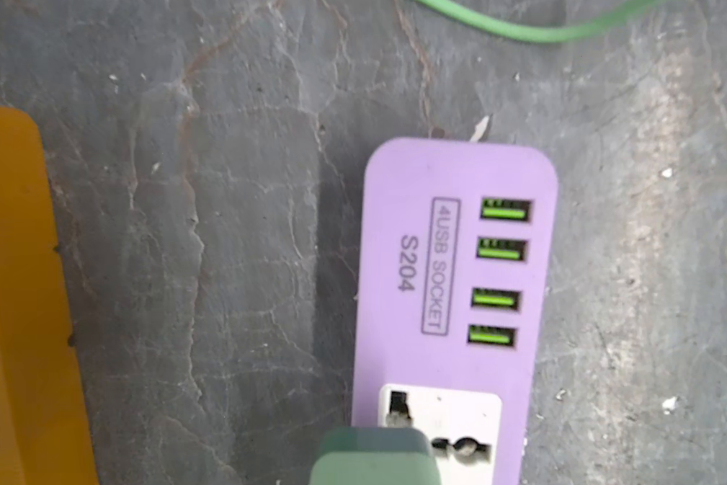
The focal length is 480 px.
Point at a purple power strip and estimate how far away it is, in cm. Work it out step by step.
Location: (433, 181)
Edge pixels: (355, 350), (533, 373)
Size in the image = sqrt((533 - 355)^2 + (373 - 350)^2) = 179 px
Actual size ≈ 4.8 cm
Distance from the camera = focal length * actual size / size in the image = 480 * 4.8 / 179 = 12.9 cm
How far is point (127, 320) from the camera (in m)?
0.17
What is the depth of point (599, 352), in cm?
15.8
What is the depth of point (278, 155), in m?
0.15
